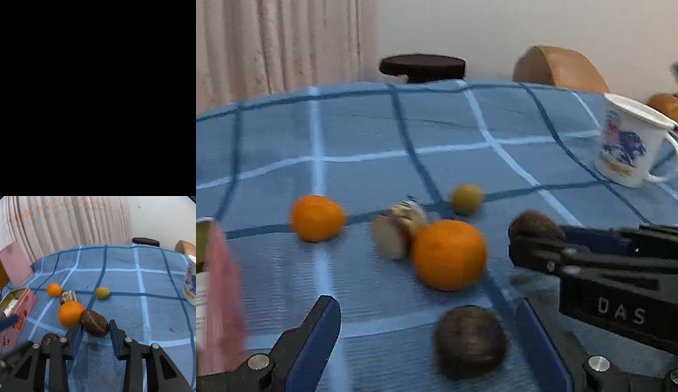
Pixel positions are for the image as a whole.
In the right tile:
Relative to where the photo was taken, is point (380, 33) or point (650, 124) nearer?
point (650, 124)

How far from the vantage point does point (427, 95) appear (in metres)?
0.396

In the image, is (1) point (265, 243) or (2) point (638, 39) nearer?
(1) point (265, 243)

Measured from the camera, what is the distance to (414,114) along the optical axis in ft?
1.251

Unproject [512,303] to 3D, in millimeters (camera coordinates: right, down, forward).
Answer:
(49, 68, 184)

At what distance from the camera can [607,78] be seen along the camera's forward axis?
2.161 metres

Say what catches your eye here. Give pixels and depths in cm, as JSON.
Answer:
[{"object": "pink box", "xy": [223, 291], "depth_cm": 13.5}, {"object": "blue checked worktop", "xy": [374, 147], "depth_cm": 34.1}]

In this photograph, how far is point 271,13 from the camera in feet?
3.632

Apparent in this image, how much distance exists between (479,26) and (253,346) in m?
2.573

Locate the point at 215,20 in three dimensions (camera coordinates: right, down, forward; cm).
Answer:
(-87.1, -73.5, 82.9)

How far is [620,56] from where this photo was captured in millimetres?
2027

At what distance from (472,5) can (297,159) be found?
238.4 cm

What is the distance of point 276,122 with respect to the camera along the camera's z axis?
333 millimetres

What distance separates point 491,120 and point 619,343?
1.040 feet

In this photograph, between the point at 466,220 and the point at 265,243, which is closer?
the point at 265,243

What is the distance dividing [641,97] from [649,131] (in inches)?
100.77

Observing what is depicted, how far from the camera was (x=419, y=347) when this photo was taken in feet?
0.502

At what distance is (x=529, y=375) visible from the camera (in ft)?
0.463
